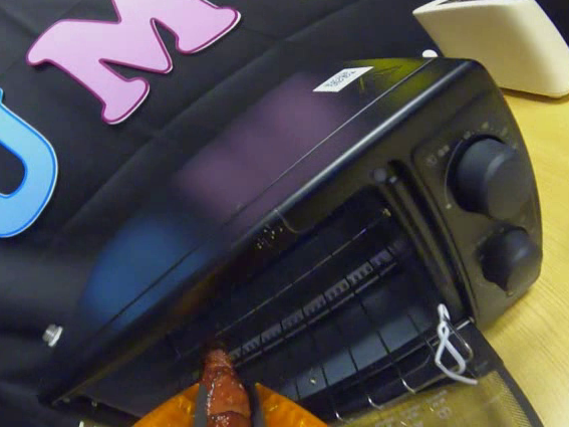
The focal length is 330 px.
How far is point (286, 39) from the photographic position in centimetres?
59.5

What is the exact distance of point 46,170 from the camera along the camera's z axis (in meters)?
0.540

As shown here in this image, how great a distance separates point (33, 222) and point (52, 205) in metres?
0.066

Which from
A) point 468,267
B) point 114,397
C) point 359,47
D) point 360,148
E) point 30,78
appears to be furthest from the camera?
point 359,47

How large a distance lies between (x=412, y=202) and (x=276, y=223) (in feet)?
0.196

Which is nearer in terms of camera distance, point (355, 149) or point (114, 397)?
point (355, 149)

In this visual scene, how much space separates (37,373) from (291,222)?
0.888 m

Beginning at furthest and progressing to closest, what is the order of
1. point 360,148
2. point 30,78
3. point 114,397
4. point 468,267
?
1. point 30,78
2. point 114,397
3. point 468,267
4. point 360,148

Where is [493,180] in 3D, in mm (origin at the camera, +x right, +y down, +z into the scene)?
(84, -18, 112)

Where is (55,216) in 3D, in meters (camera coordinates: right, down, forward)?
(-0.472, -0.008, 0.569)

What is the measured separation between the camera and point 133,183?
1.994ft

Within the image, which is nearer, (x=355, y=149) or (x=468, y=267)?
(x=355, y=149)

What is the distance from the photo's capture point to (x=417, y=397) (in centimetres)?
18.2

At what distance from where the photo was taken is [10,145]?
1.623 feet

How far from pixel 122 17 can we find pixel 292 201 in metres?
0.665

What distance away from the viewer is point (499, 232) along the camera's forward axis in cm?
14.5

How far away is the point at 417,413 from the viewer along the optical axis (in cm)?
17.1

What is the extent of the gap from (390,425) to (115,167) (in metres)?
0.647

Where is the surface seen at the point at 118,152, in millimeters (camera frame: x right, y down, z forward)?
(-318, -149, 582)

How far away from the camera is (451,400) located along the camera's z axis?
0.537 feet

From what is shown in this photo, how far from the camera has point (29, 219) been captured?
0.546 metres

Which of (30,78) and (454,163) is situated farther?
(30,78)

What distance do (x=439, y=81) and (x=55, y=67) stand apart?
2.270ft
